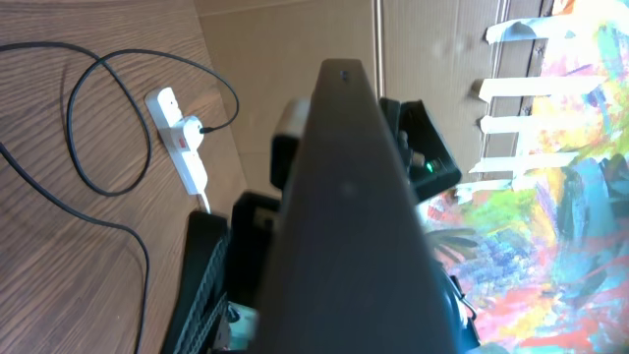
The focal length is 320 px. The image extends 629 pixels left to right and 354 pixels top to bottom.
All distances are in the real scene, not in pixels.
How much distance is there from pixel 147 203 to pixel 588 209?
136.0cm

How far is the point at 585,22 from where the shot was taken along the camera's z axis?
0.793 m

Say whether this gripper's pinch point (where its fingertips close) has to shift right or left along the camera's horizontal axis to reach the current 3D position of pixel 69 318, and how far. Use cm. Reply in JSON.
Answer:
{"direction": "left", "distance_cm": 25.8}

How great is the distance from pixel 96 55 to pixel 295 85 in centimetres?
51.7

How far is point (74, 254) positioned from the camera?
1.143 ft

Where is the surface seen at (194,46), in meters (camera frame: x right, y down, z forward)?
(-0.281, -0.303, 0.735)

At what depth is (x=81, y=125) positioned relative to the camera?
1.245ft

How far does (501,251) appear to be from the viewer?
1.211m

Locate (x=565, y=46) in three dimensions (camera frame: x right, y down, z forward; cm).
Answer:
(65.1, -34.1, 82.2)

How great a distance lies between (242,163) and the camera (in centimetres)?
99.9

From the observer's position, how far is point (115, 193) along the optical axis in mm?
423

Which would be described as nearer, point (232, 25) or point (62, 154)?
point (62, 154)

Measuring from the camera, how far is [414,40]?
0.812 meters

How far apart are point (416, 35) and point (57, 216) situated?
0.813 metres

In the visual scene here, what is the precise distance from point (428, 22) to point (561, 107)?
48.3 centimetres

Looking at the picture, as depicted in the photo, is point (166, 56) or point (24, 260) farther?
point (166, 56)

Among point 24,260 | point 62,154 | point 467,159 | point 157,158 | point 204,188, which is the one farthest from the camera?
point 467,159

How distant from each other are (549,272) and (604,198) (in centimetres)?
36.4

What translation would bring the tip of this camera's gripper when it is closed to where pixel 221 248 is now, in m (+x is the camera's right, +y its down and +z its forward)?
(-0.045, 0.001, 0.062)

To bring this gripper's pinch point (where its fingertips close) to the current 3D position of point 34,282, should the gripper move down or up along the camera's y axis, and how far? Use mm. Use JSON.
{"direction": "down", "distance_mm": 66}

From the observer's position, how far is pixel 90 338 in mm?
356

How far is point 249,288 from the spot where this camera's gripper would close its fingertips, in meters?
0.104

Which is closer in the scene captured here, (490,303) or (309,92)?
(309,92)

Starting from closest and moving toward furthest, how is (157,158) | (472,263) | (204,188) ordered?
(157,158) → (204,188) → (472,263)

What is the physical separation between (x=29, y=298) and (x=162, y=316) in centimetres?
22.5

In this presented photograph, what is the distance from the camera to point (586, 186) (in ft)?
3.456

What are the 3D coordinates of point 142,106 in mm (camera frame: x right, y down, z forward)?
(-276, -113, 505)
